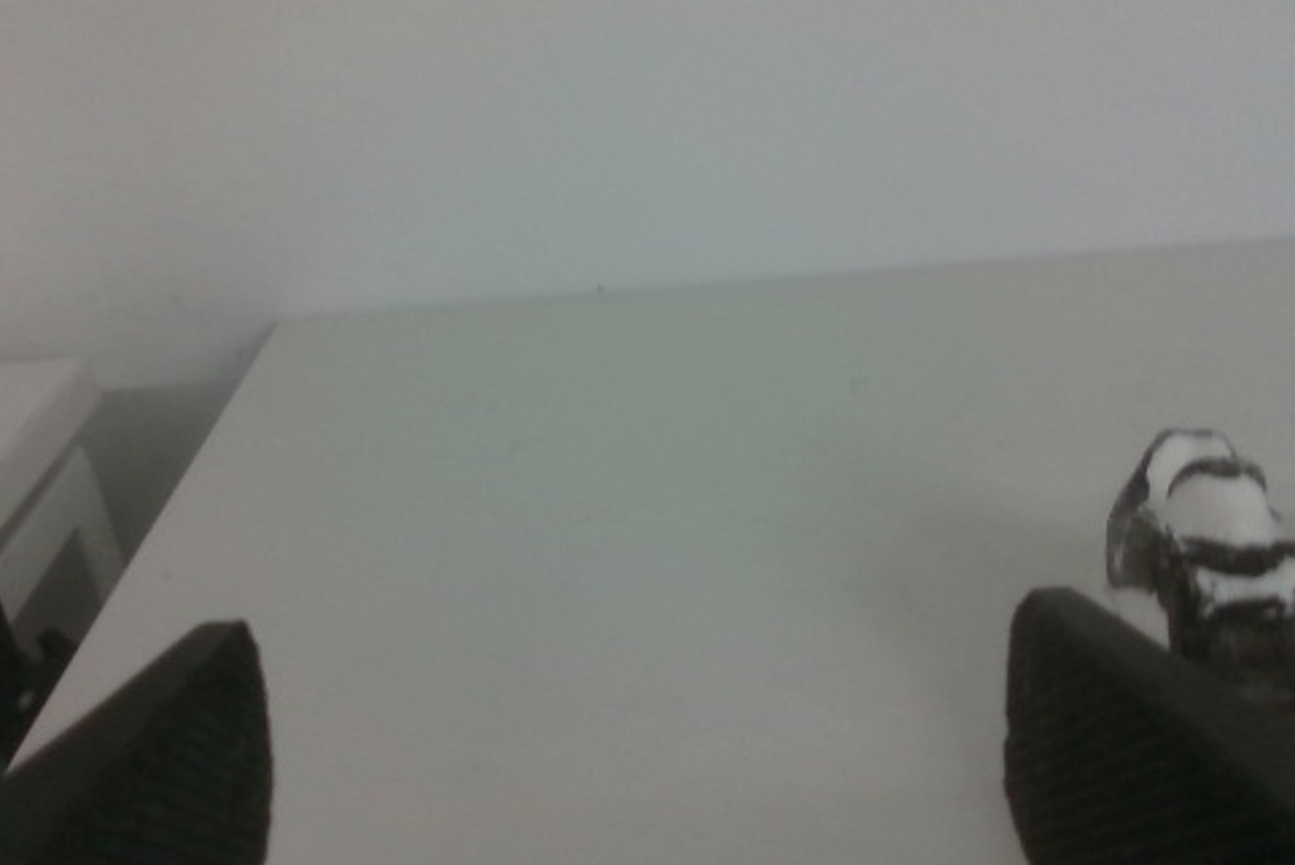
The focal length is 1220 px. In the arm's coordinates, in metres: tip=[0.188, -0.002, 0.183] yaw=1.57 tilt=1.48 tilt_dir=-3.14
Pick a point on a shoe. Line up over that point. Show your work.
Shoe: pixel (1226, 572)
Going straight down, the gripper lands: below the image
Error right in the image ≈ 0.140 m
Error up in the image ≈ 0.151 m
Image right, in the arm's axes = (cos(yaw), sin(yaw)) = (cos(1.57), sin(1.57)) = (0.001, 1.000)
Image up, in the arm's axes = (-sin(yaw), cos(yaw)) = (-1.000, 0.001)
Move = error right · image right + error up · image up = 0.140 · (0.001, 1.000) + 0.151 · (-1.000, 0.001) = (-0.151, 0.140) m
Goal = tip + move = (0.188, -0.002) + (-0.151, 0.140) = (0.037, 0.138) m
Length of the move = √((-0.151)² + 0.140²) = 0.206 m
Lined up before the move (within 0.02 m)? 0.206 ≥ 0.02, so no
